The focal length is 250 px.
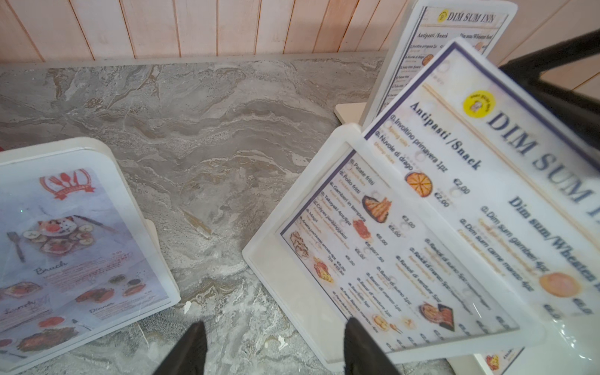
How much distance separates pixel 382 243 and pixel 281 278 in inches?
5.30

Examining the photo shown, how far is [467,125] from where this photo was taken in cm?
15.0

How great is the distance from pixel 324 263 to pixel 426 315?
8.3cm

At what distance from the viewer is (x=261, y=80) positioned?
1.485ft

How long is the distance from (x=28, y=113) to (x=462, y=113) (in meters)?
0.489

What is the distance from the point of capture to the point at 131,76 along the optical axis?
37.6 cm

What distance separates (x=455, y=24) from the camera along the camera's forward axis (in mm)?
323

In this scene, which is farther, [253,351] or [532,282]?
[253,351]

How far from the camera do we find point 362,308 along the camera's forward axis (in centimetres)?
22.5

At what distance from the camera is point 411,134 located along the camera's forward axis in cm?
16.5

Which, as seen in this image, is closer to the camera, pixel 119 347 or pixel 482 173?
pixel 482 173

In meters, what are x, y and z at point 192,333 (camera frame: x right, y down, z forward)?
(-0.037, 0.046, 0.082)

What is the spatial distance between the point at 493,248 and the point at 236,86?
0.405 m

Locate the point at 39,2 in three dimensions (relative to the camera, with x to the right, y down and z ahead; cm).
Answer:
(-34.4, -22.9, 29.6)

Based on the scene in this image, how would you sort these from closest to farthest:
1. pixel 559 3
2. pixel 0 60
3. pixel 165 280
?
pixel 165 280, pixel 0 60, pixel 559 3

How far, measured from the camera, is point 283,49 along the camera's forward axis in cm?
51.4

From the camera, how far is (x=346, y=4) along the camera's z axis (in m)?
0.491

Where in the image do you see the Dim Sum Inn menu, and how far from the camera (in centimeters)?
(486, 199), 15.5 centimeters
